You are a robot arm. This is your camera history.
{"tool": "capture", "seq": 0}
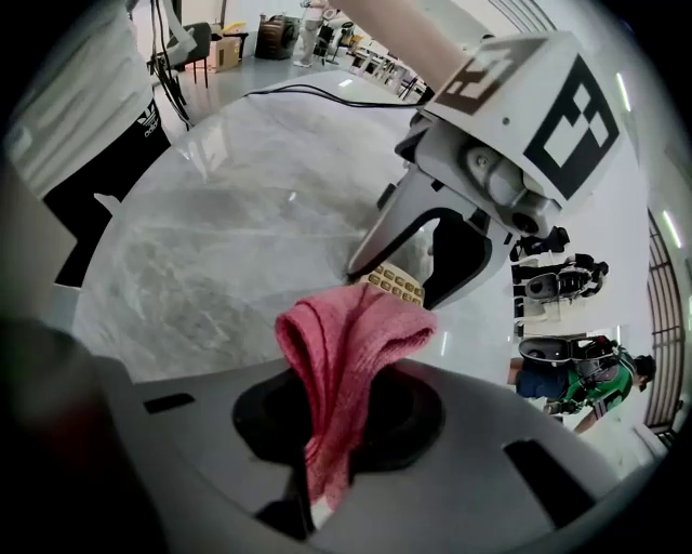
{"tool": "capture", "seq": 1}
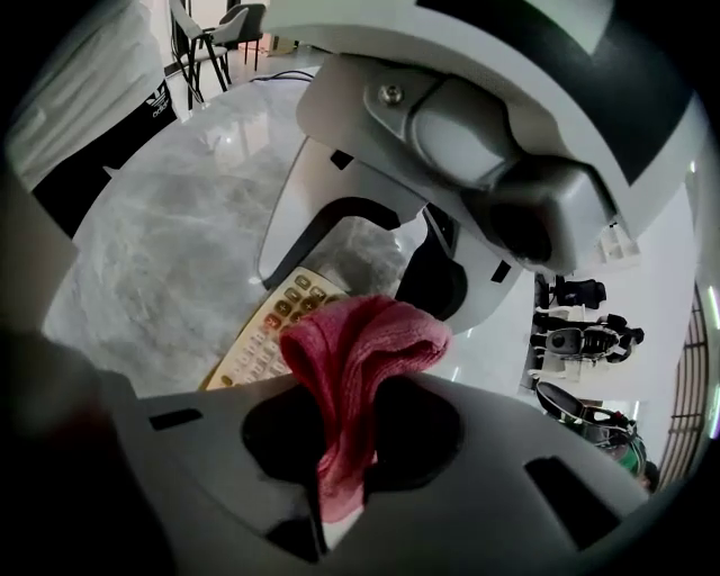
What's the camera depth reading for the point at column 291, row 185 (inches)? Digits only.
3.1
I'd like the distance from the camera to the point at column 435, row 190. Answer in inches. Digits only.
2.5
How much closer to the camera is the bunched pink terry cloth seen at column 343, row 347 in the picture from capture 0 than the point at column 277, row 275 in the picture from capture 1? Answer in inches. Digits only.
1.5
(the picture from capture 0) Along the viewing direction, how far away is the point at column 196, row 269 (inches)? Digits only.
4.2
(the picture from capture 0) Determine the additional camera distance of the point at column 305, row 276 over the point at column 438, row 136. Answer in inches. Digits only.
2.8
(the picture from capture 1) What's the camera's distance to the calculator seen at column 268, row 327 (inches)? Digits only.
4.0
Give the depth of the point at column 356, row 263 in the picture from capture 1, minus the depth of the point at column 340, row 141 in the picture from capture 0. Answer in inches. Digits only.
-1.9
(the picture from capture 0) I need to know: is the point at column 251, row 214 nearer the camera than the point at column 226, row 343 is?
no
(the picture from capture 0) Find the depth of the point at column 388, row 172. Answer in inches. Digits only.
8.7
